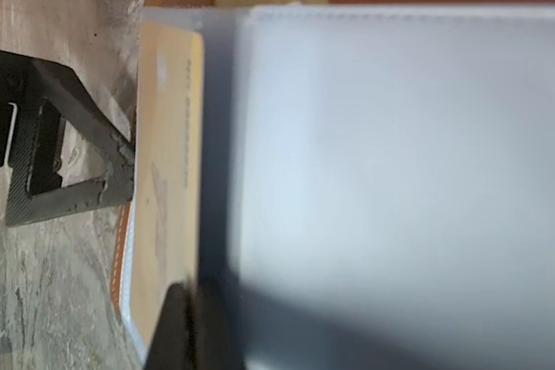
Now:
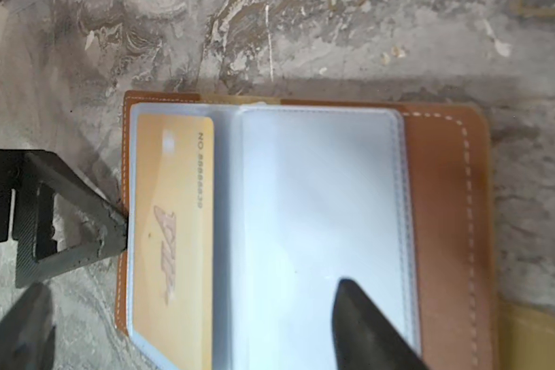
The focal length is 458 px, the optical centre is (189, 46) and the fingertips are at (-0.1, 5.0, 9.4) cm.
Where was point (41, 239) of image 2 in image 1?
[40, 171]
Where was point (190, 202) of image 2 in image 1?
[179, 163]
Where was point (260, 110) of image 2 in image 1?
[286, 15]
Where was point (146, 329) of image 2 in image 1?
[140, 322]
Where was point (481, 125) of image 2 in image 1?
out of view
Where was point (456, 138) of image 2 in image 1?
out of view
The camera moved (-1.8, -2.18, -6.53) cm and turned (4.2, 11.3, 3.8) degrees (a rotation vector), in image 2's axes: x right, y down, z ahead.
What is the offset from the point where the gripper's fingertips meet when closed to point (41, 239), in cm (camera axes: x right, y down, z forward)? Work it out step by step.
In image 1: (40, 171)
Lens distortion: small
Without the rotation = (40, 171) rotated by (-4.2, -11.3, -3.8) degrees = (-62, 235)
Shift in x = -62 - 41 = -103 px
Pixels from centre = -62 - 189 = -251 px
Depth = (focal length * move right - pixels from centre * move ahead) / shift = (458 * (-1.8) - (-251) * (-6.53)) / (-103) = (-824.4 - 1639.03) / (-103) = -2463.43 / (-103) = 23.9 cm
Right of the camera ≈ -7.6 cm
Down from the camera ≈ 9.5 cm
Offset = (right, down, depth) - fingertips = (-7.6, 9.5, 23.9) - (-0.1, 5.0, 9.4) = (-7.5, 4.5, 14.5) cm
Is that point where the fingertips would close? no
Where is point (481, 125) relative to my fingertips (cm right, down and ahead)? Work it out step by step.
In image 1: out of view, so can't triangulate
Estimated depth ≈ 10.5 cm
Right of the camera = (x - centre x) * depth / focal length = (481 - 189) * 10.5 / 458 = 6.7 cm
Down from the camera = (y - centre y) * depth / focal length = (125 - 46) * 10.5 / 458 = 1.8 cm
Offset = (right, down, depth) - fingertips = (6.7, 1.8, 10.5) - (-0.1, 5.0, 9.4) = (6.8, -3.2, 1.1) cm
Is that point where the fingertips would close? no
